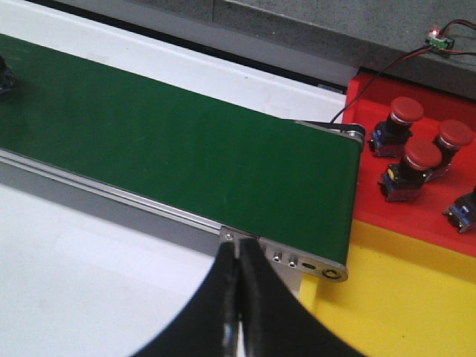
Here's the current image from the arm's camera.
(1) the red plastic tray at (419, 219) less than 16 centimeters from the end effector fingertips
Answer yes or no.
Solution: no
